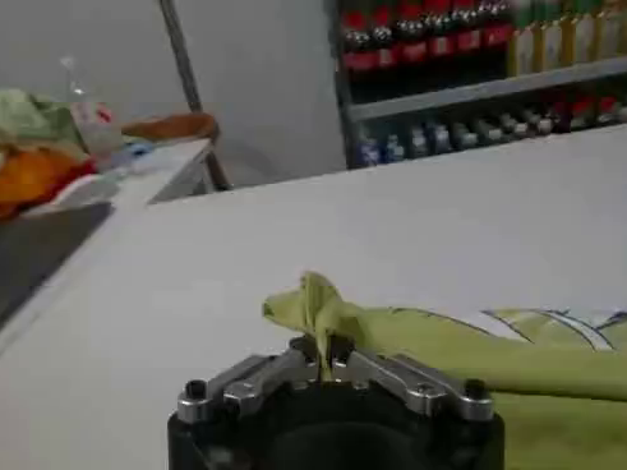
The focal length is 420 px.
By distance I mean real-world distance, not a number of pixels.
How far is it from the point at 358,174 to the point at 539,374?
15.13 inches

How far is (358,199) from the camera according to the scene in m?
0.503

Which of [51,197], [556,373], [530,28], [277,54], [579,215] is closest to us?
[556,373]

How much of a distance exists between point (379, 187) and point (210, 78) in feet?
4.957

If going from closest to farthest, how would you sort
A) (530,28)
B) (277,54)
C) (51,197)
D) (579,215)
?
(579,215) → (51,197) → (530,28) → (277,54)

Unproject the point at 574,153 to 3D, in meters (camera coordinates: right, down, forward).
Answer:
(0.304, -0.095, 0.504)

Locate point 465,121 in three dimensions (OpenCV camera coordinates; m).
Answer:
(0.511, -0.381, 1.446)

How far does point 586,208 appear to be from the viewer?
1.283 feet

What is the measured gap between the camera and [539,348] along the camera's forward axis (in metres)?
0.251

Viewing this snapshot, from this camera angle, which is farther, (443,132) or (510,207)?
(443,132)

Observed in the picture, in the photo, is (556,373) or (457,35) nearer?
(556,373)

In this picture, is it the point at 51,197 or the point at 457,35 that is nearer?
the point at 51,197

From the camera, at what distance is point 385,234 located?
420 mm

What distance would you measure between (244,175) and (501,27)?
121.6 cm

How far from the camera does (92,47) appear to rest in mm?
1764

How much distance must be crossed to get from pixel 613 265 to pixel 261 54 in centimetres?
167.6

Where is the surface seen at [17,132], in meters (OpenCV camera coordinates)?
(-0.539, -0.187, 0.740)

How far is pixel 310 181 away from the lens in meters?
0.587

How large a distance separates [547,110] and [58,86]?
1.972m

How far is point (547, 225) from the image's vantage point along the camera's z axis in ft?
1.243

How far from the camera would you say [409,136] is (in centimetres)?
137.8

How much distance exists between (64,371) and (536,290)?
14.18 inches

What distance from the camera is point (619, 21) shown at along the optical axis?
114.8cm
